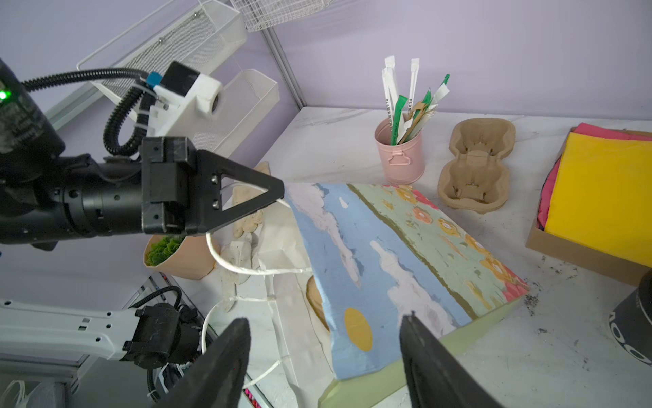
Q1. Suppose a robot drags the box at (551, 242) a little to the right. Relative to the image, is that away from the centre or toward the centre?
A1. away from the centre

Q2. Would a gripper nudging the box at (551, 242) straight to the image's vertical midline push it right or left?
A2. left

